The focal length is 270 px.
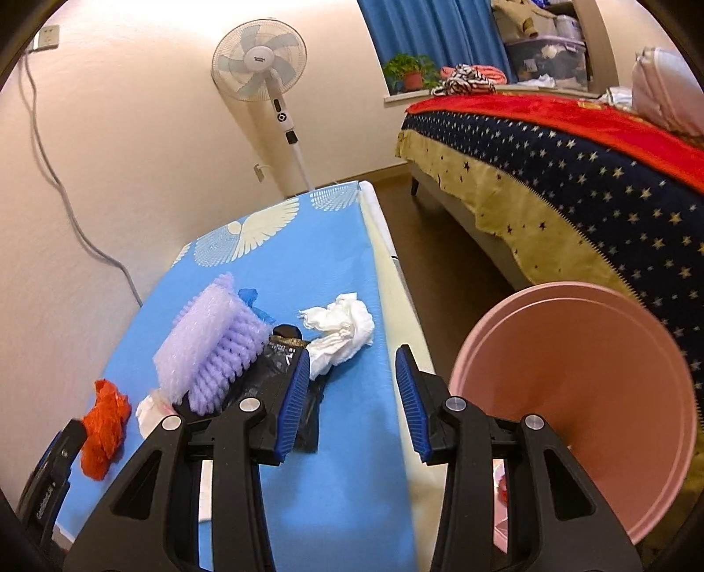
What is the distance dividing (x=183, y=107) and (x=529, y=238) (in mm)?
1022

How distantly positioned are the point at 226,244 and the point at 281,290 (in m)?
0.266

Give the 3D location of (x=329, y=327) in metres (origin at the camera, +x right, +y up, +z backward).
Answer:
(-0.015, -0.026, -0.185)

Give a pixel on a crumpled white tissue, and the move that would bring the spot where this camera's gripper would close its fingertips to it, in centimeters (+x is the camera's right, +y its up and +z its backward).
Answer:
(341, 330), offset (-0.8, 0.9, -5.1)

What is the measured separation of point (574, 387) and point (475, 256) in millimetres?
664

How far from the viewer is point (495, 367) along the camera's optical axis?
8.96 inches

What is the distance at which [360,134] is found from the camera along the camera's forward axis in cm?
135.9

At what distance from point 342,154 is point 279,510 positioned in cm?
158.3

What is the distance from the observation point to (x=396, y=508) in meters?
0.104

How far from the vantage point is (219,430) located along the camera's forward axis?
6.3 cm

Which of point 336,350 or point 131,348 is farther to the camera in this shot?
point 131,348

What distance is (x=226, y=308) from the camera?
0.168 metres

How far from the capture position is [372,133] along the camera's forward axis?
1363 millimetres

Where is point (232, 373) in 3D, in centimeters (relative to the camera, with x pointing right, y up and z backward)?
(-7.6, -5.4, -15.5)

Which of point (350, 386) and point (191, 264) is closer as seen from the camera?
point (350, 386)

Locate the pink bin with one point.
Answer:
(585, 396)

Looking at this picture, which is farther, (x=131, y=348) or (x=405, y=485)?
(x=131, y=348)

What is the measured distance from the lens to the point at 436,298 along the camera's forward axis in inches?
30.04

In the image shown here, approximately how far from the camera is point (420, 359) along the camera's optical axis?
0.186 meters
